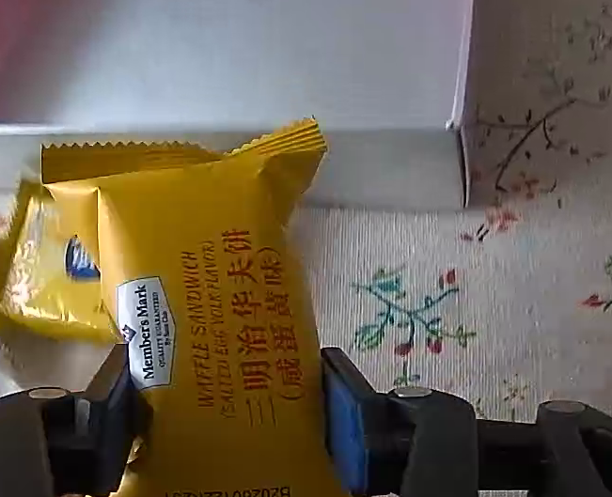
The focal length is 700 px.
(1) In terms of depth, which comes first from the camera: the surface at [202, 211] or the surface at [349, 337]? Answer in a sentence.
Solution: The surface at [202, 211] is the nearer one.
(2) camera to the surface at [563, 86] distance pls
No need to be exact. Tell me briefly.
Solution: Roughly 245 mm.
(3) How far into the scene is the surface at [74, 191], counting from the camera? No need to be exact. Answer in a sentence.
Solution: I'd say 146 mm.
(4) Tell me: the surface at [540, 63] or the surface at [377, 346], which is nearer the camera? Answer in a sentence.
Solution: Pretty sure it's the surface at [377, 346].
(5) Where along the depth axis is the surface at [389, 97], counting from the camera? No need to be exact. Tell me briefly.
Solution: 265 mm, roughly.
